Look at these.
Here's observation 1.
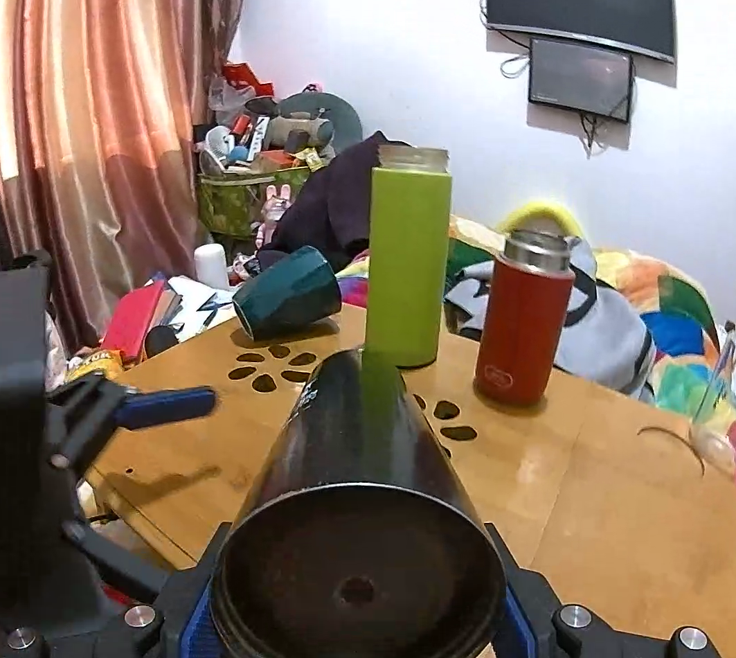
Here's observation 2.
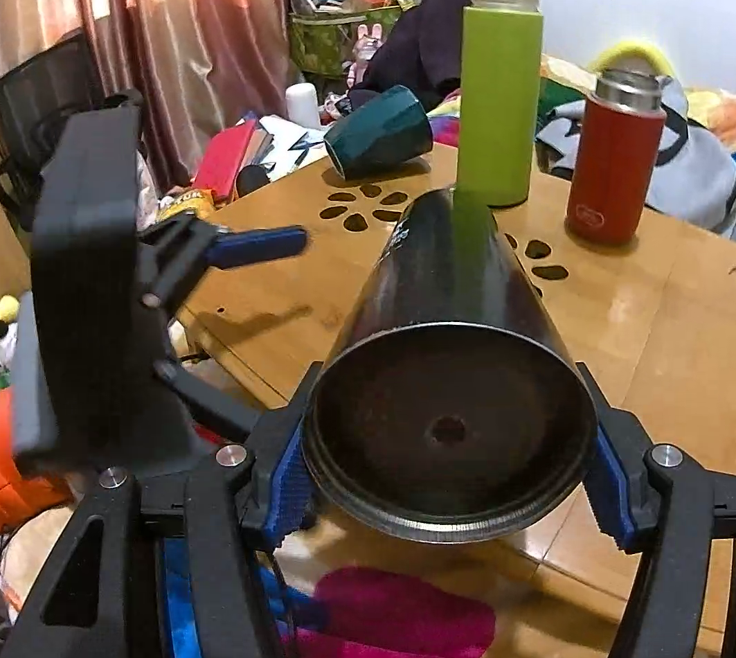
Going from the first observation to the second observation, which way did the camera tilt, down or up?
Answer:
Down.
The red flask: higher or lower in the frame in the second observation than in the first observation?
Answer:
Higher.
